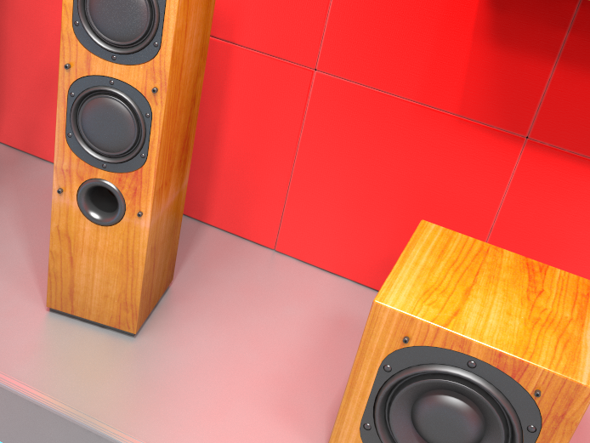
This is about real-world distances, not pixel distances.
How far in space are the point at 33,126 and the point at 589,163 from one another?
1.47 meters

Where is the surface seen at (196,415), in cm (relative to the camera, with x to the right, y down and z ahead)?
(-19, 37, 141)

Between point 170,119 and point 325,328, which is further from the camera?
point 325,328

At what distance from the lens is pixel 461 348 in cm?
120

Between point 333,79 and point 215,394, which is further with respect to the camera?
point 333,79

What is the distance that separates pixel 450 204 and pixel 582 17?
489 mm

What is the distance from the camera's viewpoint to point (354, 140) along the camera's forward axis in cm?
180

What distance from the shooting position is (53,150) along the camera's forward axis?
2146mm

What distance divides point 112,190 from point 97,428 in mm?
438

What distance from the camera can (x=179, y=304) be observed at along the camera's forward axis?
170 centimetres

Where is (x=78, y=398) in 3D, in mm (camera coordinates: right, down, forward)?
(-403, 329, 1388)

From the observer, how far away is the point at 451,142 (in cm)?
171

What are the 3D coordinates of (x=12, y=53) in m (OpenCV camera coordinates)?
(-0.78, -0.46, 2.07)

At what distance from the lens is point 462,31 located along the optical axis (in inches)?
63.4

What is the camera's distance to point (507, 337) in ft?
3.96

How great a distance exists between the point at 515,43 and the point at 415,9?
8.7 inches

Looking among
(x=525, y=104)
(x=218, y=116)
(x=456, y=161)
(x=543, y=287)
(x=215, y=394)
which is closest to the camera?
(x=543, y=287)

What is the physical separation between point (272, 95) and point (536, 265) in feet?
2.46

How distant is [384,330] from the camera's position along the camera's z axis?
1.24 m

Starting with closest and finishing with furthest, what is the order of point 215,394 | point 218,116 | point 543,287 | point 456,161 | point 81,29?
point 81,29, point 543,287, point 215,394, point 456,161, point 218,116

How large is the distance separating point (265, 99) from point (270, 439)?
83 centimetres

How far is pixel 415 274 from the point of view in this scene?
1.32 meters

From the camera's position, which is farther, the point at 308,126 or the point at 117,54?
the point at 308,126
